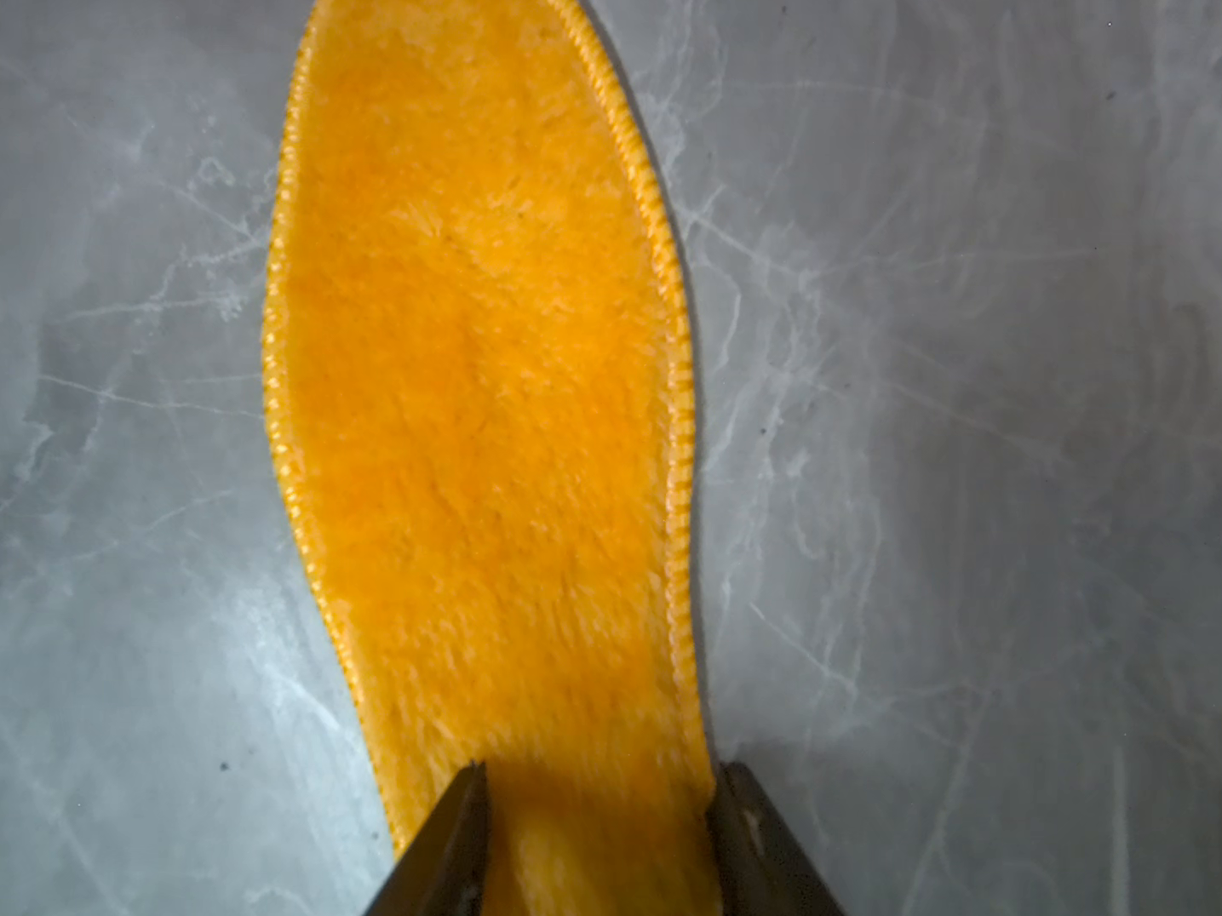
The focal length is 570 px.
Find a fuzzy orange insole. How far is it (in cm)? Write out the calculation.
Location: (482, 396)
Endpoints: (285, 497), (690, 472)
Span in pixels = √((690 - 285)² + (497 - 472)²) = 406 px
True span ≈ 7.4 cm
Depth = focal length × true span / span in pixels = 570 × 7.4 / 406 = 10.4 cm
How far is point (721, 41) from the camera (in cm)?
11.5
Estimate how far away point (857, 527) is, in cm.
10.5
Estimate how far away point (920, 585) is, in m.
0.104
